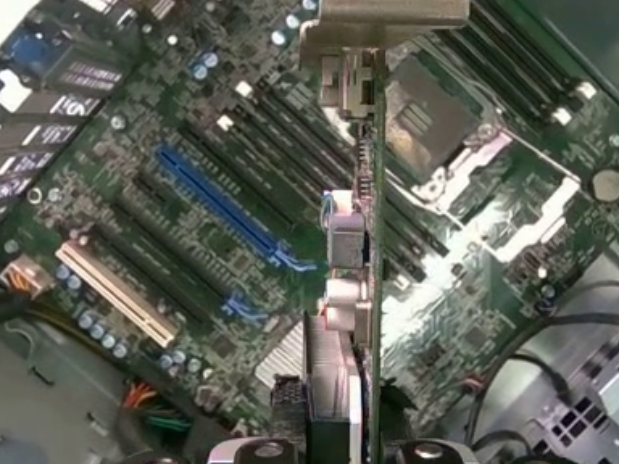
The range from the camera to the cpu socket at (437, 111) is 37.4 centimeters.
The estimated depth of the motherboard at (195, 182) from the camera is 37.3 centimeters.
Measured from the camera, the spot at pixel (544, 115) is 37.2 centimeters away.
